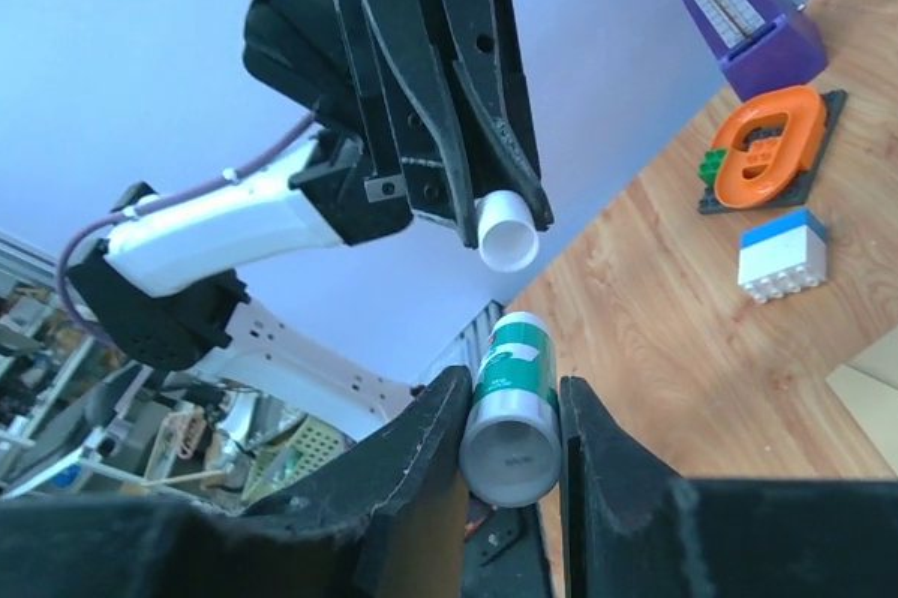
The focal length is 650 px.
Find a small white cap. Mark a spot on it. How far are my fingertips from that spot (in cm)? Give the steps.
Where the fingertips would meet: pixel (516, 384), depth ≈ 14.9 cm
Small white cap: pixel (507, 228), depth ≈ 20.6 cm
Forward = object depth - fingertip depth = 20.6 - 14.9 = 5.7 cm
Right of the fingertips ≈ -0.5 cm
Down from the fingertips ≈ -4.3 cm
Straight-line distance = √(forward² + right² + down²) = √(5.7² + (-0.5)² + (-4.3)²) = 7.2 cm
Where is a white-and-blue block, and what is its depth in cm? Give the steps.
Pixel: (784, 246)
Opposite edges: (739, 269), (826, 242)
Span in pixels = √((826 - 739)² + (269 - 242)²) = 91 px
Actual span ≈ 7.3 cm
Distance from the camera = focal length · actual span / span in pixels = 650 · 7.3 / 91 = 52.1 cm
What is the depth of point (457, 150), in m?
0.223
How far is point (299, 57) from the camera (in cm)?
32.7
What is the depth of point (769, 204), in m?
0.612
